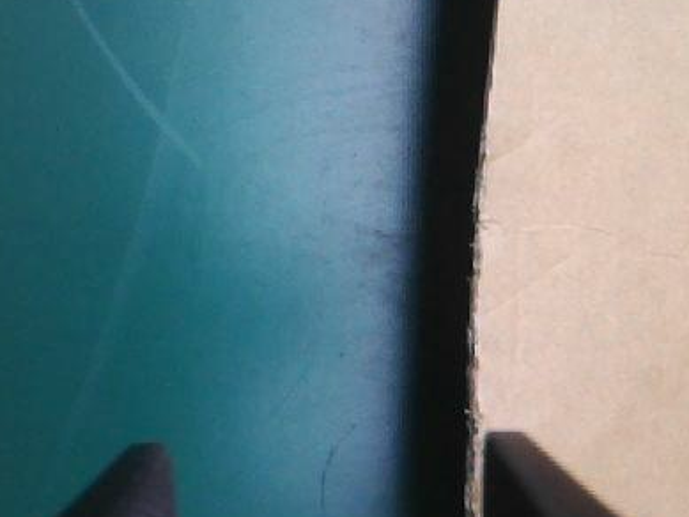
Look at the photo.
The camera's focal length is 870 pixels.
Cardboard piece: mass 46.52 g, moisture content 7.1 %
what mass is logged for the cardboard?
The cardboard's logged mass is 46.52 g.

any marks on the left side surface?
Yes, it has pale scratch-like streaks and a few thin dark marks.

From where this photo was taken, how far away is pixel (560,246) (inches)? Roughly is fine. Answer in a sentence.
From the lens, pixel (560,246) is about 10 in away.

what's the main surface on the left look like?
A flat teal-blue surface

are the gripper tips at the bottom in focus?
No, the dark tips at the bottom edge are blurry.

